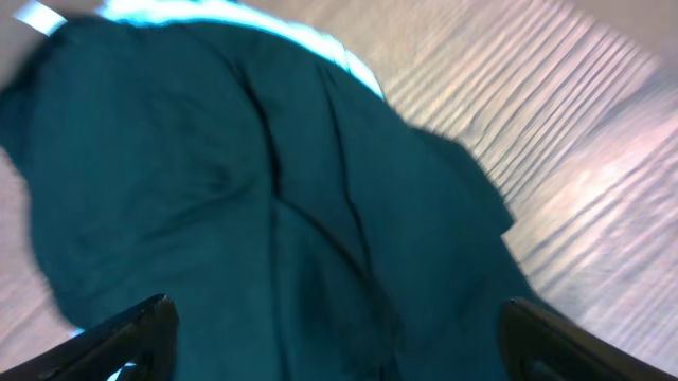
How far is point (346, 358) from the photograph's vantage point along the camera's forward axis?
20.2 centimetres

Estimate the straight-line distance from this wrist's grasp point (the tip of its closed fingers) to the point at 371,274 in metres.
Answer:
0.12

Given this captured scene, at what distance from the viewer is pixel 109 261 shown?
0.721ft

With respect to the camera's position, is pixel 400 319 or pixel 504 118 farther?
pixel 504 118

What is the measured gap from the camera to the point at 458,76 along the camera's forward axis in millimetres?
249

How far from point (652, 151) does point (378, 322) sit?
206mm

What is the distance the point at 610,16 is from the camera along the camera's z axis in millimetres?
240

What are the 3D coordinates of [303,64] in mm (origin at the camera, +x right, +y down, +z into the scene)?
(-23, -90, 246)

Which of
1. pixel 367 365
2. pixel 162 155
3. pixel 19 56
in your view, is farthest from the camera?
pixel 19 56

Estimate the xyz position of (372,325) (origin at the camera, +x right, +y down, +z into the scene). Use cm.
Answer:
(2.2, 8.2, 20.5)

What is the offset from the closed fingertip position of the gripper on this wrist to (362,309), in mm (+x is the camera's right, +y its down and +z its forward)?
(16, 38, 112)

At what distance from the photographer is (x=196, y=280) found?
0.674ft

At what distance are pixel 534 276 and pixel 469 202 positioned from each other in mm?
62

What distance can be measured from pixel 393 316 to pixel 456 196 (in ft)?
0.28

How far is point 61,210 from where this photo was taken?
0.24 meters

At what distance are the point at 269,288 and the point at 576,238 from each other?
19.5 centimetres

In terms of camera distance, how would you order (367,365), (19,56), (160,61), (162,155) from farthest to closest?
(19,56) > (160,61) > (162,155) > (367,365)

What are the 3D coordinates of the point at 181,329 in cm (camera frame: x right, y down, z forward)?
(-9.2, 8.4, 20.3)

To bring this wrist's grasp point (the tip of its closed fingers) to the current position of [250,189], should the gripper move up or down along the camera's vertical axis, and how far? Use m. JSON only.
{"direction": "up", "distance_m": 0.034}

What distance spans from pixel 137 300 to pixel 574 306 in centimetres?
27.0

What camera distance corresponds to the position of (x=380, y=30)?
0.27 meters

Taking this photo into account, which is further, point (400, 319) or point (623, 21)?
point (623, 21)

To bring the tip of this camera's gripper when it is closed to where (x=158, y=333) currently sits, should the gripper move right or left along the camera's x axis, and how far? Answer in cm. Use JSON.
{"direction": "left", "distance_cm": 4.5}

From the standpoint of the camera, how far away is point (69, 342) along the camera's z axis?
2.56 inches

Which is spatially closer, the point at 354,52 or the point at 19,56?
the point at 354,52

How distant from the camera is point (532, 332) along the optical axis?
79 mm

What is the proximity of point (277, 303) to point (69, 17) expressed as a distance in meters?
0.29
